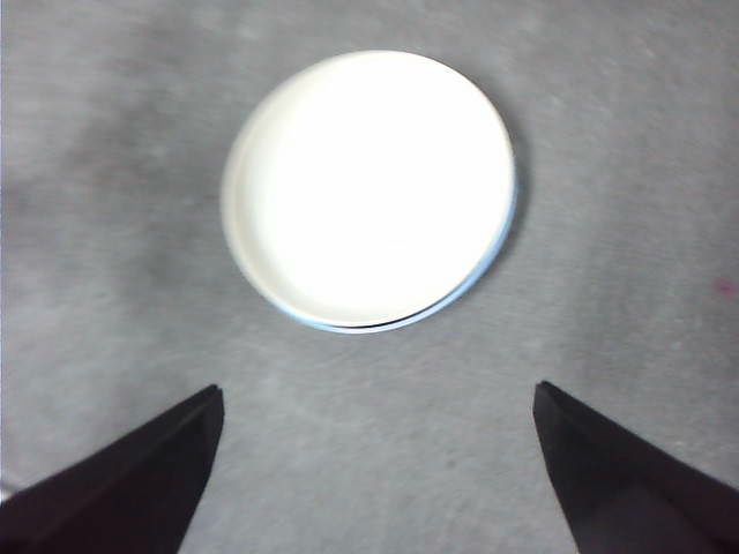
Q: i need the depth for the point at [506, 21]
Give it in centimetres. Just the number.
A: 41.4
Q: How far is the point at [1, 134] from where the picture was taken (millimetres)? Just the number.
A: 527
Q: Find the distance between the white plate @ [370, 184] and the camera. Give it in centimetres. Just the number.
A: 39.2
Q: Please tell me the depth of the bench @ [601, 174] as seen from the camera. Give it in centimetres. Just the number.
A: 35.3
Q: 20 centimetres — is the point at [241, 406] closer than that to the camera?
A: No.
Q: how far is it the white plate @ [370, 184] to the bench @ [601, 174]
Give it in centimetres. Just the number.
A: 16.1
